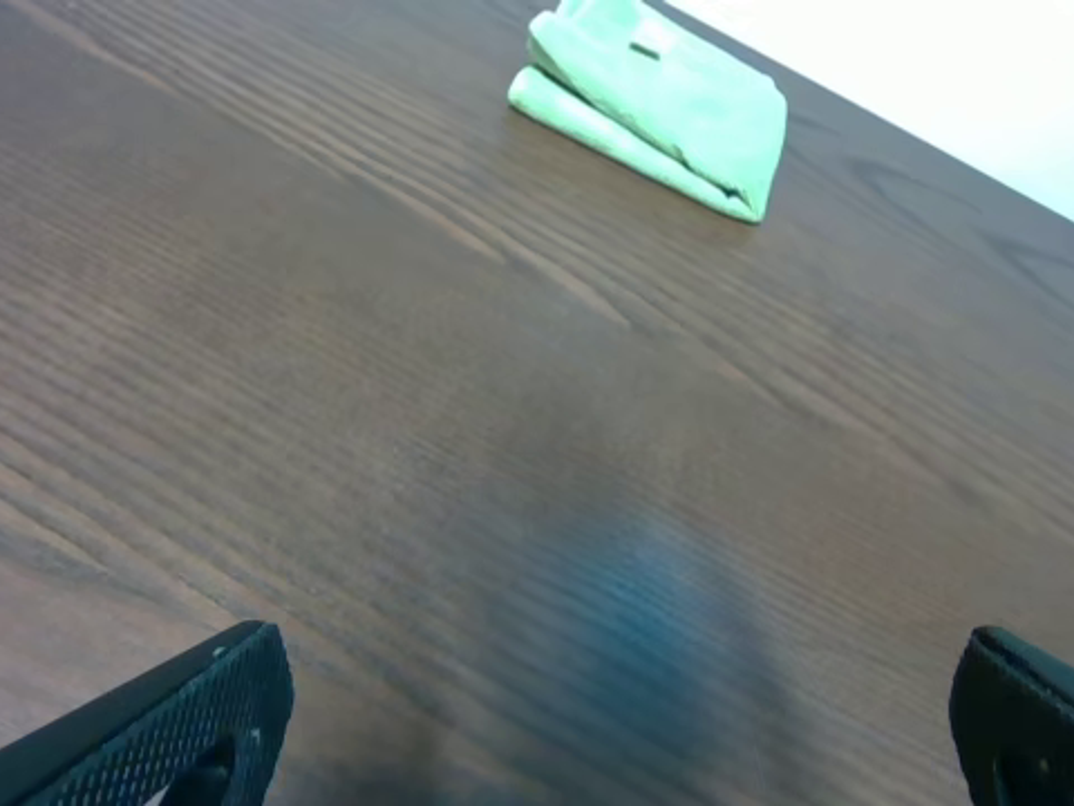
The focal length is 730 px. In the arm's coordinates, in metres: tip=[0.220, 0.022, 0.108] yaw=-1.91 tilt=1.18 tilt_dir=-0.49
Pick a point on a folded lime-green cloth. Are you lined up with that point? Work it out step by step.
Folded lime-green cloth: pixel (665, 101)
Going straight down, the gripper lands: below the image
Gap right in the image: about 0.064 m
Gap up in the image: about 0.361 m
Image right, in the arm's axes = (cos(yaw), sin(yaw)) = (cos(-1.91), sin(-1.91)) = (-0.333, -0.943)
Image up, in the arm's axes = (-sin(yaw), cos(yaw)) = (0.943, -0.333)
Move = gap right * image right + gap up * image up = 0.064 * (-0.333, -0.943) + 0.361 * (0.943, -0.333) = (0.319, -0.181) m
Goal = tip + move = (0.220, 0.022) + (0.319, -0.181) = (0.539, -0.159) m
Length of the move = sqrt(0.319^2 + (-0.181)^2) = 0.367 m
Lined up (within 0.02 m)? 0.367 >= 0.02, so no
